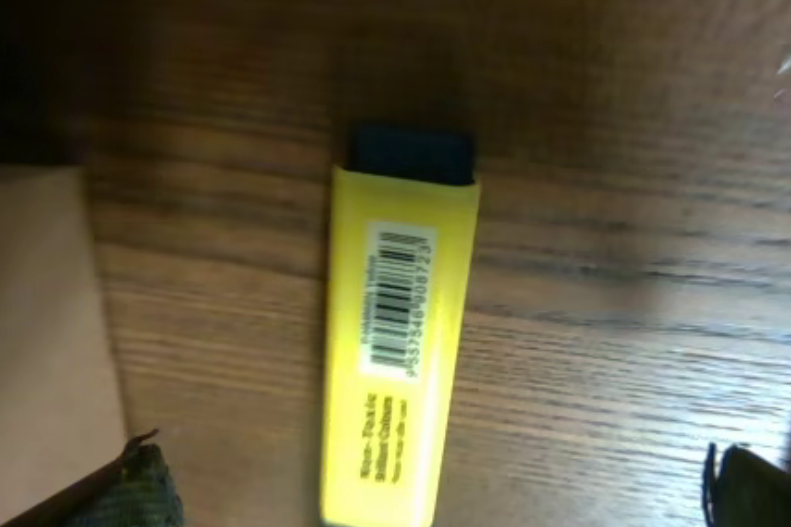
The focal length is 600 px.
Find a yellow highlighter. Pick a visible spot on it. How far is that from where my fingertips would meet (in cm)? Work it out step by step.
Where the fingertips would meet: at (442, 478), depth ~ 9.5 cm
Yellow highlighter: at (405, 187), depth ~ 10.2 cm
Ahead = object depth - fingertip depth = 10.2 - 9.5 = 0.7 cm
Right of the fingertips ~ -0.6 cm
Down from the fingertips ~ -4.7 cm
Straight-line distance = sqrt(ahead**2 + right**2 + down**2) = sqrt(0.7**2 + (-0.6)**2 + (-4.7)**2) = 4.8 cm
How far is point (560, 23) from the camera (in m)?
0.103
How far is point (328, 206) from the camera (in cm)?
12.1
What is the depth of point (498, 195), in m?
0.115
